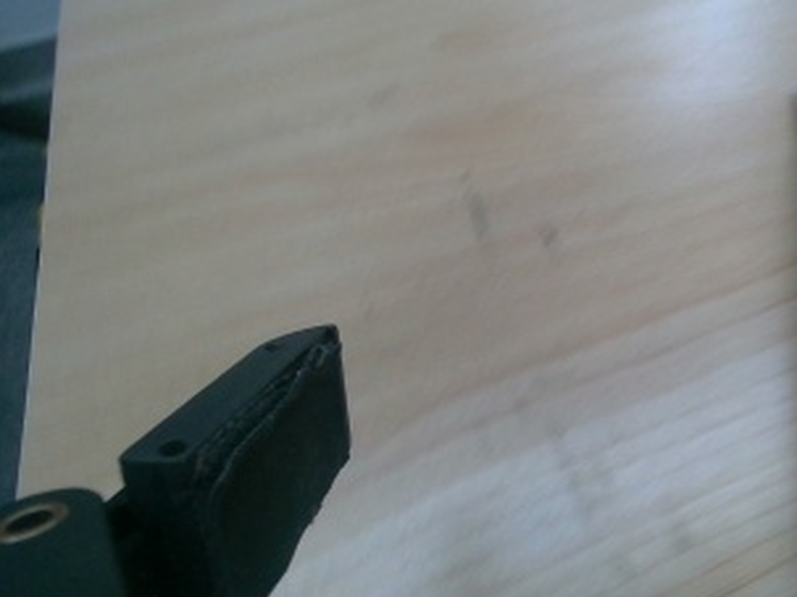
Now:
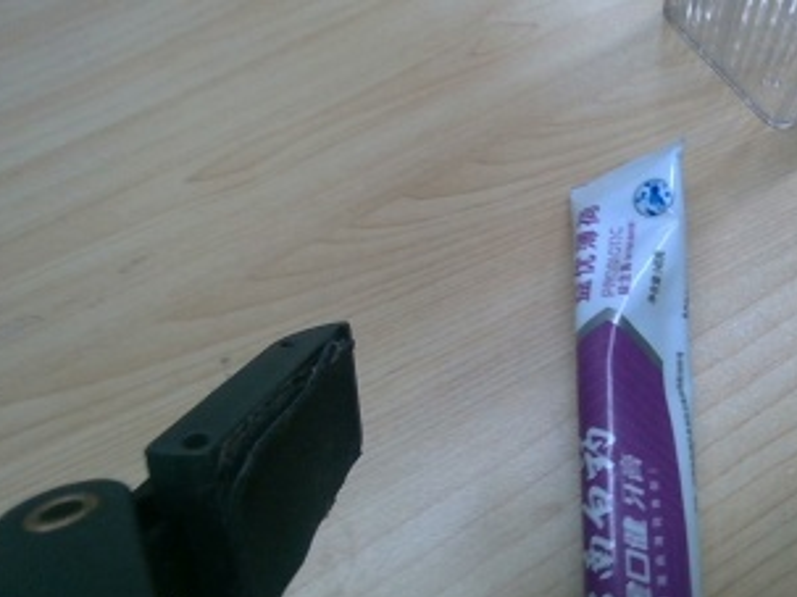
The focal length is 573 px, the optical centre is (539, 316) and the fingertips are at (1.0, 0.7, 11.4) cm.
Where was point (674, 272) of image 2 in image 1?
out of view
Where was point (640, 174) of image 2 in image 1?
out of view
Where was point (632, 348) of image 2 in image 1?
out of view
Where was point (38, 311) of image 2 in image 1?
[298, 121]
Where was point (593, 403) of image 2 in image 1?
out of view
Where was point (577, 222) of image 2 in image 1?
out of view
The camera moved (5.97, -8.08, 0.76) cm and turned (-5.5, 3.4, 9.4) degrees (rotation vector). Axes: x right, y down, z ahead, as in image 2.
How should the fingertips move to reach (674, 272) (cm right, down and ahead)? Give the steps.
In image 1: out of view, so can't triangulate
Estimated depth: about 17.5 cm
Right of the camera = (x - centre x) * depth / focal length = (674 - 539) * 17.5 / 573 = 4.1 cm
Down from the camera = (y - centre y) * depth / focal length = (272 - 316) * 17.5 / 573 = -1.3 cm
From the fingertips = (right, down, depth) - fingertips = (4.1, -1.3, 17.5) - (1.0, 0.7, 11.4) = (3.1, -2.0, 6.1) cm
Would the fingertips close on that exact spot? no
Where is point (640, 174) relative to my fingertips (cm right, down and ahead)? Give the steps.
In image 1: out of view, so can't triangulate
Estimated depth: about 18.7 cm
Right of the camera = (x - centre x) * depth / focal length = (640 - 539) * 18.7 / 573 = 3.3 cm
Down from the camera = (y - centre y) * depth / focal length = (174 - 316) * 18.7 / 573 = -4.6 cm
From the fingertips = (right, down, depth) - fingertips = (3.3, -4.6, 18.7) - (1.0, 0.7, 11.4) = (2.3, -5.3, 7.3) cm
Would the fingertips close on that exact spot? no
